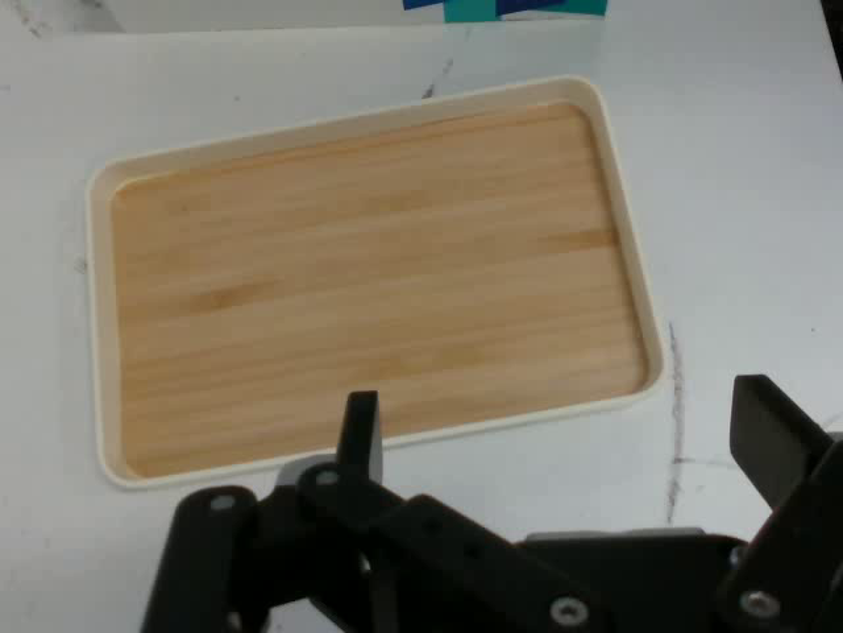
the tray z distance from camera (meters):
0.443
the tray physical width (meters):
0.186
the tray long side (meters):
0.298
